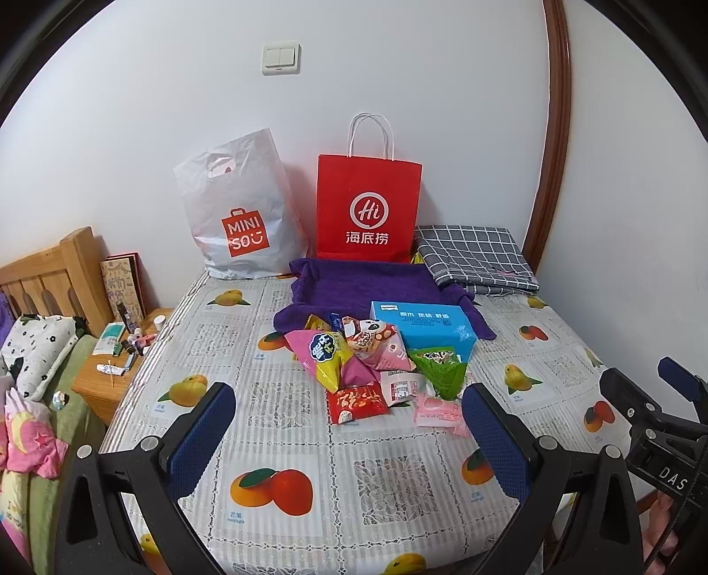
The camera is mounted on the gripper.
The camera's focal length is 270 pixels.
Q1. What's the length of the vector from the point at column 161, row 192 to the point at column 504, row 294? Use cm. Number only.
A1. 94.1

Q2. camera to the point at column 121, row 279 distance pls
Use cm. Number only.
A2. 62.3

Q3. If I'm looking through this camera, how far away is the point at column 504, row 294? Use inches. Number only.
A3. 23.8

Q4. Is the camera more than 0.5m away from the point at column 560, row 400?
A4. No

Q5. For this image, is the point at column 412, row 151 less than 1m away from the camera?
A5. Yes

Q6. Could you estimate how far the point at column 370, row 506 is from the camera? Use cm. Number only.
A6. 21.1

